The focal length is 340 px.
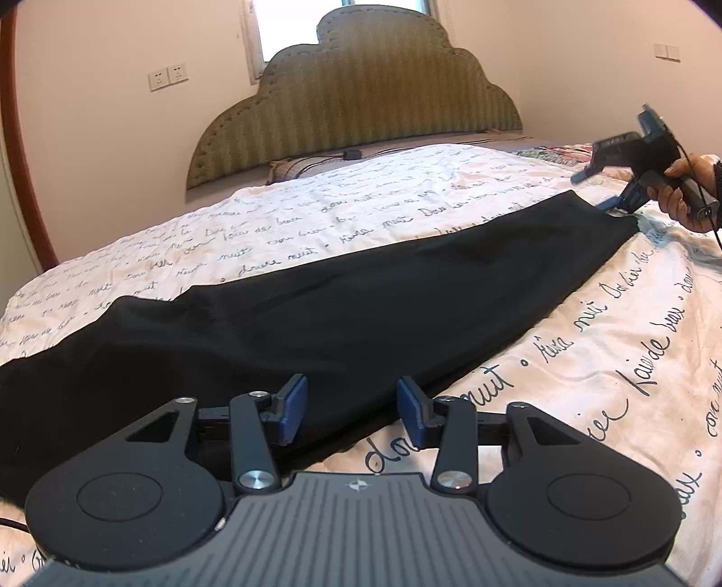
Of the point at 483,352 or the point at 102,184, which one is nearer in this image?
the point at 483,352

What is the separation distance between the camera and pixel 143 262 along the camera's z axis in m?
0.438

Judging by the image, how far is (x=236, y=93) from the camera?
1217 mm

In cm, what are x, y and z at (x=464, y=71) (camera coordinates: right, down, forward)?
(64.5, -140.9, 162.6)

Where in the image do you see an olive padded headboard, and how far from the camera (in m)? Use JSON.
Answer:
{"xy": [356, 90], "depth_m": 1.411}

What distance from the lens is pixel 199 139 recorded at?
4.042 ft

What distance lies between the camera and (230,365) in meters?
0.195

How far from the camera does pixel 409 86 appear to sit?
1.522 m

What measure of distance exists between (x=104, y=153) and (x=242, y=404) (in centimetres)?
157.5

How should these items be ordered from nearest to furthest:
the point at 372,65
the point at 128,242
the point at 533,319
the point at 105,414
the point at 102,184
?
the point at 105,414 → the point at 533,319 → the point at 128,242 → the point at 102,184 → the point at 372,65

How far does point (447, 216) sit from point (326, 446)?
0.344 m

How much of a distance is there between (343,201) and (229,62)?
121.7 centimetres

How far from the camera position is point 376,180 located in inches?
24.84

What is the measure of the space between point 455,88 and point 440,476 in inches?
84.18

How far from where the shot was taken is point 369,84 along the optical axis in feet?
4.667

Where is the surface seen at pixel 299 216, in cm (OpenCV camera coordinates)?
(-8.7, -13.0, 49.0)

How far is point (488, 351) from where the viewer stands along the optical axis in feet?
0.646

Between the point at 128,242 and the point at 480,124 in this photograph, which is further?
the point at 480,124
